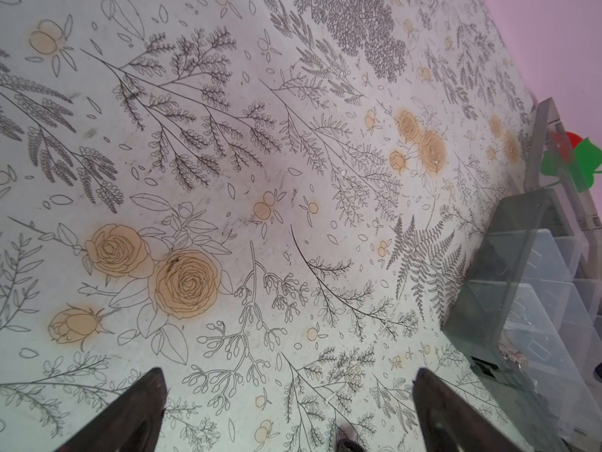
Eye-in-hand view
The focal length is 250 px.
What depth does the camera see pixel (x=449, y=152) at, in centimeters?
29.2cm
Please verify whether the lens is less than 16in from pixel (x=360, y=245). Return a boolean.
true
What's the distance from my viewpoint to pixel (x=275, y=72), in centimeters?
19.3cm
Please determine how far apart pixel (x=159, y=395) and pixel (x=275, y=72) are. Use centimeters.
19.8cm
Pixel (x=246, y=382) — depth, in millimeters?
163mm
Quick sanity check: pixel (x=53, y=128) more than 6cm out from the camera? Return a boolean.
true
